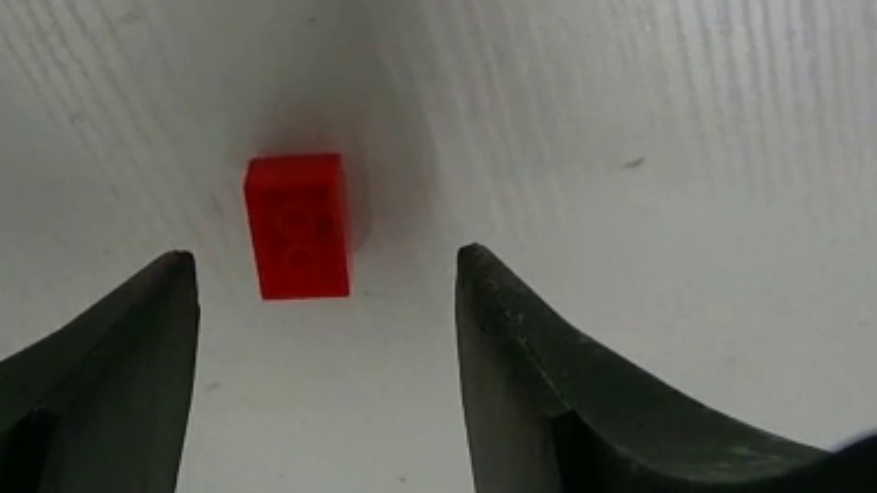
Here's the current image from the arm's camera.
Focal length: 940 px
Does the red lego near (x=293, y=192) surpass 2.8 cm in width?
no
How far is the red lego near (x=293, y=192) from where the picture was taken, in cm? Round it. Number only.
16
